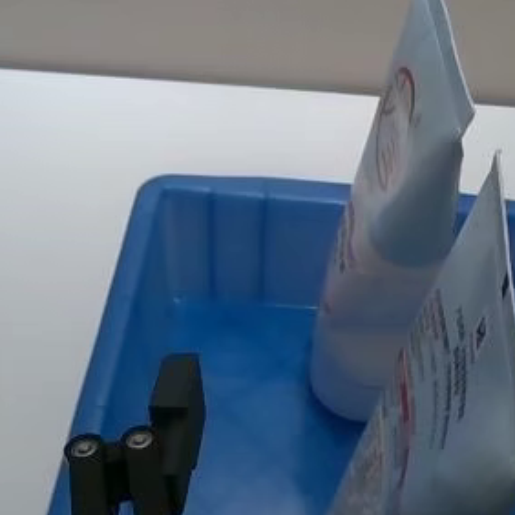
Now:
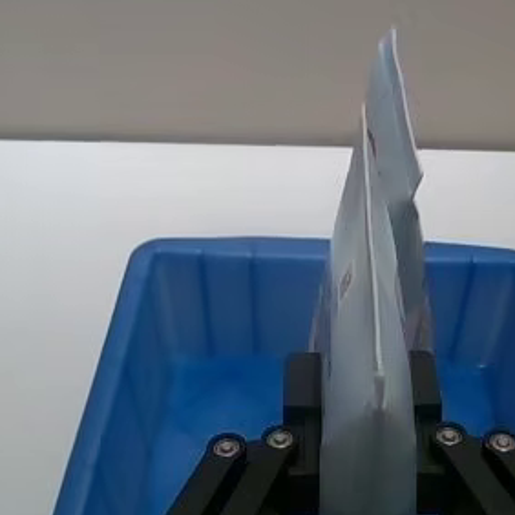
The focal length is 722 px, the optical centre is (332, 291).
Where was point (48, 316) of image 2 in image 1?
[46, 252]
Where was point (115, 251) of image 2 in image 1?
[116, 187]
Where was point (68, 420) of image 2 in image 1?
[68, 358]
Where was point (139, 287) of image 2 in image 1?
[147, 224]
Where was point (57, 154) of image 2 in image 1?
[53, 85]
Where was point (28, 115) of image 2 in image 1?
[23, 43]
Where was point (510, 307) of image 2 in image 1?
out of view
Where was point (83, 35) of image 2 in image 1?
out of view
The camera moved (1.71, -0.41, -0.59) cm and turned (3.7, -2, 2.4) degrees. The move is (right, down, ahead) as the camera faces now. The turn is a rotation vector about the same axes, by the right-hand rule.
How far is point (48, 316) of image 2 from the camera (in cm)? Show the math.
Same point in image 1: (46, 252)
Lens distortion: small
Corrected for the turn = (46, 252) rotated by (-3.7, 2, -2.4) degrees = (75, 310)
Shift in x = 75 - 48 = 27 px
Pixels from centre = 75 - 332 = -257 px
Depth = (focal length · move right - pixels from centre · move ahead) / shift = (722 · 1.71 - (-257) · (-0.59)) / 27 = (1234.62 - 151.63) / 27 = 1082.99 / 27 = 40.1 cm
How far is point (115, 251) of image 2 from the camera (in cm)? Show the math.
Same point in image 1: (116, 187)
Lens distortion: small
Corrected for the turn = (116, 187) rotated by (-3.7, 2, -2.4) degrees = (141, 243)
Shift in x = 141 - 115 = 26 px
Pixels from centre = 141 - 332 = -191 px
Depth = (focal length · move right - pixels from centre · move ahead) / shift = (722 · 1.71 - (-191) · (-0.59)) / 26 = (1234.62 - 112.69) / 26 = 1121.93 / 26 = 43.2 cm
